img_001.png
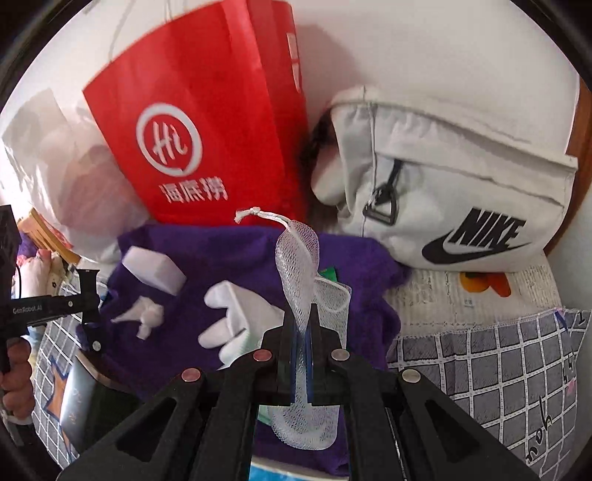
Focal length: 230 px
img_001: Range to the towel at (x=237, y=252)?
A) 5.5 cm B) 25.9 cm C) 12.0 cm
B) 25.9 cm
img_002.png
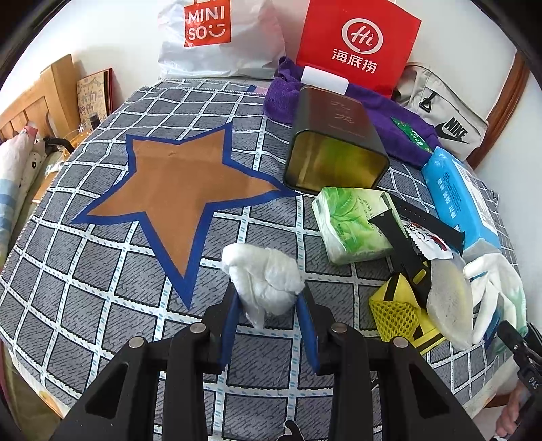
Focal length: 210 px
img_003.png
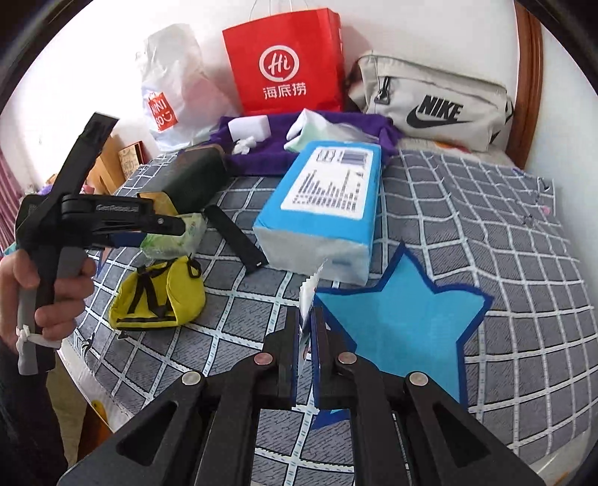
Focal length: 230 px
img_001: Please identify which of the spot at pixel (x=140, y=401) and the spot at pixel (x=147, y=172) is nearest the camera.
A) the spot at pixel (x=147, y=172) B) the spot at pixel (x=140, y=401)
B) the spot at pixel (x=140, y=401)
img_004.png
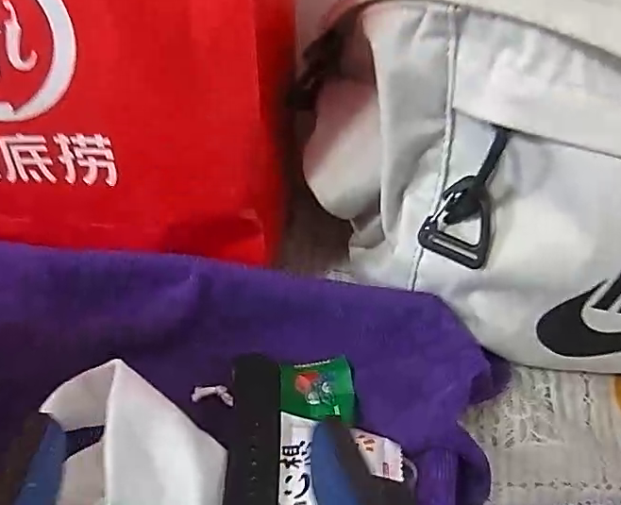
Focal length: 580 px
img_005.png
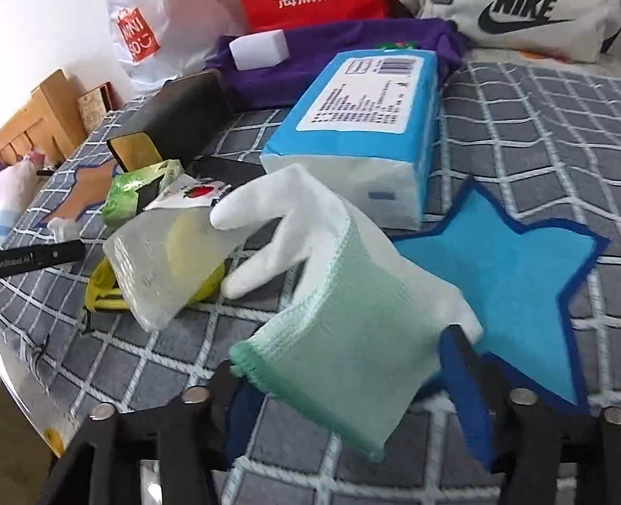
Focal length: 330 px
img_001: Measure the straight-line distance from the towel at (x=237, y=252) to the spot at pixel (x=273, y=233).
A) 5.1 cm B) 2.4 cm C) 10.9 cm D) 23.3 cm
A) 5.1 cm
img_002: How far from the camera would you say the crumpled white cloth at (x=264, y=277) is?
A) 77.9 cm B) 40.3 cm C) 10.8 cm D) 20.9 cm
C) 10.8 cm
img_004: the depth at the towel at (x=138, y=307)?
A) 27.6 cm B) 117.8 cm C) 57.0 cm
A) 27.6 cm
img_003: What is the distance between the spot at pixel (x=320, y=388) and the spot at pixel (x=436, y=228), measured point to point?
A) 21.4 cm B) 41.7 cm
A) 21.4 cm
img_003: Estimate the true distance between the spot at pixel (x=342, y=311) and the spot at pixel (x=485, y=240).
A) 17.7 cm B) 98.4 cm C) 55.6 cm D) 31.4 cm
A) 17.7 cm
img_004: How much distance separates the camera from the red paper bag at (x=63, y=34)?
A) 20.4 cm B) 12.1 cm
A) 20.4 cm
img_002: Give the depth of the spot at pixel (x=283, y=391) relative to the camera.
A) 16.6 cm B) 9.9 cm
B) 9.9 cm
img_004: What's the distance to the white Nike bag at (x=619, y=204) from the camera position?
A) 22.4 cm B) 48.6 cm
A) 22.4 cm
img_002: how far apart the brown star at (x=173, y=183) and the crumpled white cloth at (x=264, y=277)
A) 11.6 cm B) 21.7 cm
A) 11.6 cm
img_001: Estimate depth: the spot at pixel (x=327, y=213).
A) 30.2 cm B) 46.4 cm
A) 30.2 cm
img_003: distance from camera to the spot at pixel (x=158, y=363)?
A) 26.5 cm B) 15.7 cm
B) 15.7 cm
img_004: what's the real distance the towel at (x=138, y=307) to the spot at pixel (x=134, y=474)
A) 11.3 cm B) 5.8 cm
A) 11.3 cm
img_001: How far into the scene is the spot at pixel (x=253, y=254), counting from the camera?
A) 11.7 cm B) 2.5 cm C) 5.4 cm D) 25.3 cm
D) 25.3 cm
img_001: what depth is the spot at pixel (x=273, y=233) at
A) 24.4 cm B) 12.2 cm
A) 24.4 cm
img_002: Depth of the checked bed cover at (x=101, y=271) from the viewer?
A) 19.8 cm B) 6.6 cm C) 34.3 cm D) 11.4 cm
D) 11.4 cm
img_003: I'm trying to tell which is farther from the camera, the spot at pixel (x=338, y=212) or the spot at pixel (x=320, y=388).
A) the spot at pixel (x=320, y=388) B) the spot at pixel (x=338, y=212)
B) the spot at pixel (x=338, y=212)
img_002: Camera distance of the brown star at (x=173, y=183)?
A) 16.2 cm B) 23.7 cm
A) 16.2 cm
